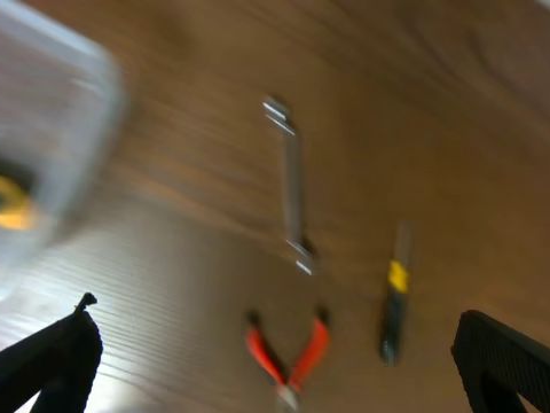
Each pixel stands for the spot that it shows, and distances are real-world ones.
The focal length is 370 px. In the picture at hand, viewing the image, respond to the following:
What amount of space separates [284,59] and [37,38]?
216mm

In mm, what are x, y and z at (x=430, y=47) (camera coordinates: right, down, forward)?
(156, -160, 371)

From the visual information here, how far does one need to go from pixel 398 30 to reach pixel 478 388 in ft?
1.18

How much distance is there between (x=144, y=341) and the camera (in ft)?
1.15

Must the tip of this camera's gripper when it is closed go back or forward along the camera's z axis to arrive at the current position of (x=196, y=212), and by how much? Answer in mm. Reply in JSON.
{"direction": "forward", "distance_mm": 254}

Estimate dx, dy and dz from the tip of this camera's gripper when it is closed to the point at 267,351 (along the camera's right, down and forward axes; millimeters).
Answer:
(-7, 110, 277)

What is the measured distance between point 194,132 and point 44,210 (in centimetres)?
15.0

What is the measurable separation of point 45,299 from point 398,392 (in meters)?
0.37

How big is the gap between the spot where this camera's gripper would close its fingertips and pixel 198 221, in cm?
26.5

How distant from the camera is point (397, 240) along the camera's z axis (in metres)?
0.38

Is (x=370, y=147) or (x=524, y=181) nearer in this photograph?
(x=370, y=147)

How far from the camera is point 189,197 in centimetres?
34.7

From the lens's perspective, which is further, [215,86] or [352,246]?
[352,246]

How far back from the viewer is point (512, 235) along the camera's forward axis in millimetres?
404

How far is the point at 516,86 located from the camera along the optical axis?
0.39 meters

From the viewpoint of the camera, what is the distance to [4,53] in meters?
0.31

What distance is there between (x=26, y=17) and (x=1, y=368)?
0.35m

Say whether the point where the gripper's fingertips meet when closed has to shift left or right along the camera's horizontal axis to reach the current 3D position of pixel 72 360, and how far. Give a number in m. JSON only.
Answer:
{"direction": "left", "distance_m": 0.045}

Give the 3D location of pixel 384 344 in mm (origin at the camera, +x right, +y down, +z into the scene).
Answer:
(115, 145, 390)

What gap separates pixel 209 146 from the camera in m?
0.35

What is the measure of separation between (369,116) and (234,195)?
15.4cm

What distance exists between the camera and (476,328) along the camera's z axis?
0.282 feet

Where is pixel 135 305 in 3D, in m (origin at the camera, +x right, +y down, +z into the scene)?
(-0.130, 0.093, 0.347)

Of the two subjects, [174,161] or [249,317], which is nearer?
[174,161]

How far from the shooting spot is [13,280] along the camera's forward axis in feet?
1.08
